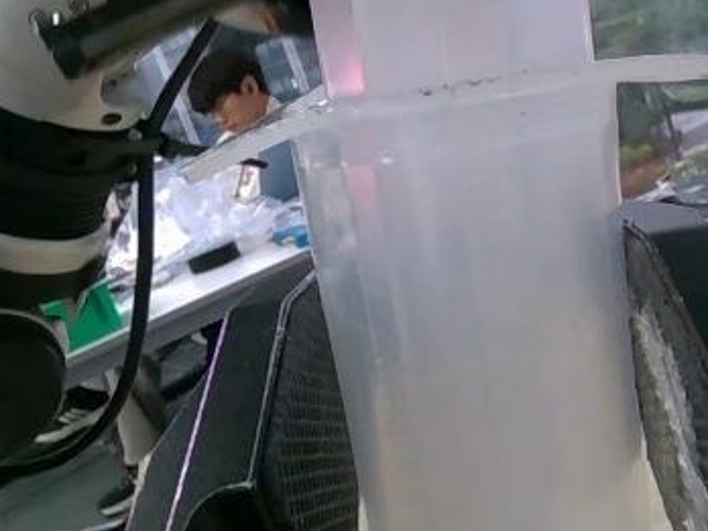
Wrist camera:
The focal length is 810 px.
Prompt: Measure the point at (x=141, y=200) to the syringe barrel at (x=466, y=363), straight line. I need it in cm.
Response: 22.4 centimeters

Prompt: What distance separates the point at (x=428, y=310) from the point at (x=409, y=263)? I need it in cm.
Response: 0.5 centimeters

Prompt: Is it the syringe barrel at (x=466, y=363) or the point at (x=141, y=200) that's closer to the camera?
Response: the syringe barrel at (x=466, y=363)

Prompt: I'd like to know the distance between the point at (x=473, y=234) and the point at (x=477, y=263). I need it in cm.
Response: 0.3 centimeters

Prompt: Give me the range from the camera to the point at (x=409, y=263). I need it in cm.
Response: 7.9 centimeters

Prompt: camera to the point at (x=473, y=234) distance pls
I need it in cm.
Response: 7.8 centimeters

Prompt: Q: distance between the point at (x=686, y=308) and the point at (x=550, y=3)? I need it in cm.
Response: 3.2 centimeters

Prompt: Is the point at (x=477, y=263) in excess of 3 centimeters from the lens?
Response: yes

